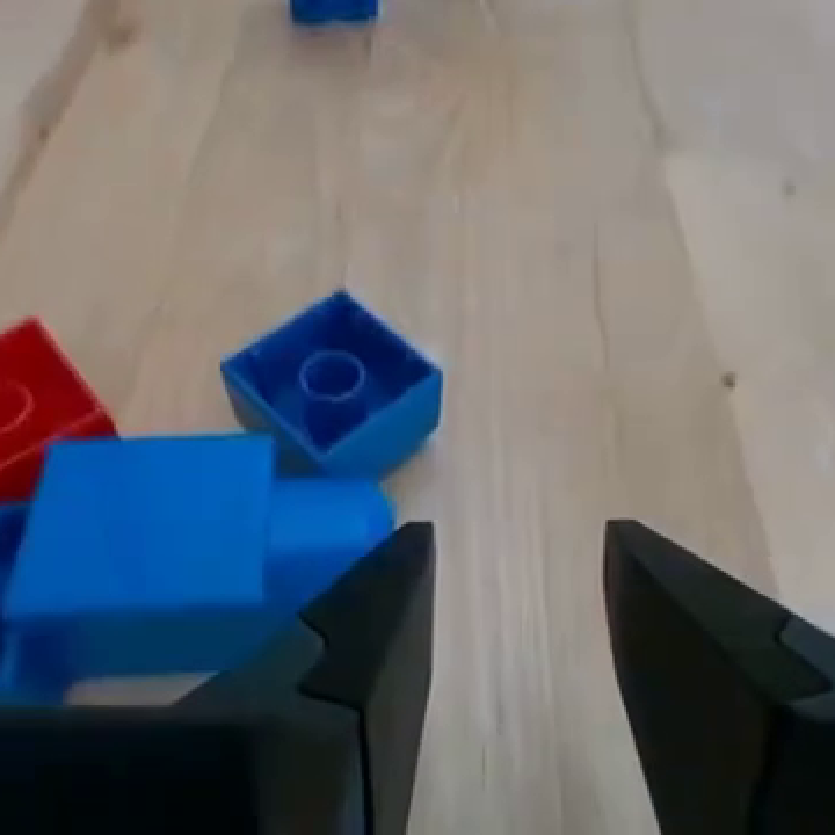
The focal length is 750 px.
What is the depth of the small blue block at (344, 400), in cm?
15.4
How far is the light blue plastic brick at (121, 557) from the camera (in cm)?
11.4
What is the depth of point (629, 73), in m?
0.264
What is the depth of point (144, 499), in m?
0.121
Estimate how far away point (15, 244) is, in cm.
19.9
